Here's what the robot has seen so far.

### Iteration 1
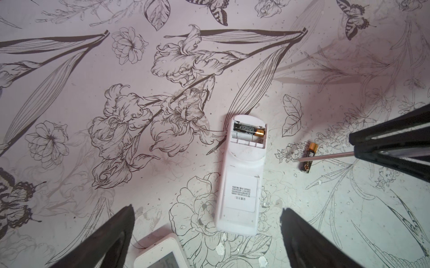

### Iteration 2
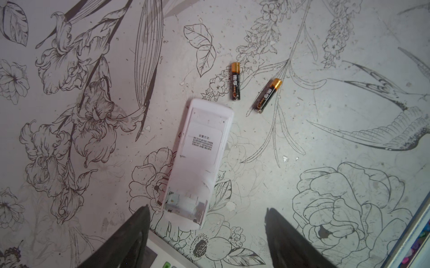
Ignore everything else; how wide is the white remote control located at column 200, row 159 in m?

0.054 m.

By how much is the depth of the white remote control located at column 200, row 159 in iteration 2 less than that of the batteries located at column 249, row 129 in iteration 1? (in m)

0.038 m.

